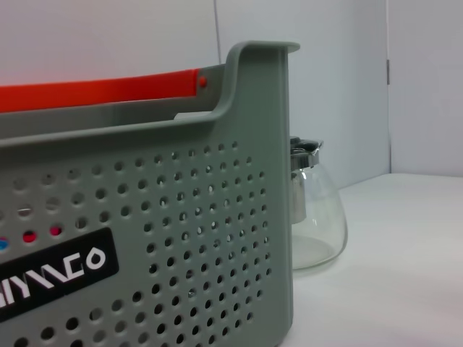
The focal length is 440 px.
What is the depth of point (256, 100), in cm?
25.1
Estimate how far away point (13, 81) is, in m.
0.41
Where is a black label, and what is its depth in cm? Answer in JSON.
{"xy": [37, 278], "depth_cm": 17.5}
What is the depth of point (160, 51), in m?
0.50
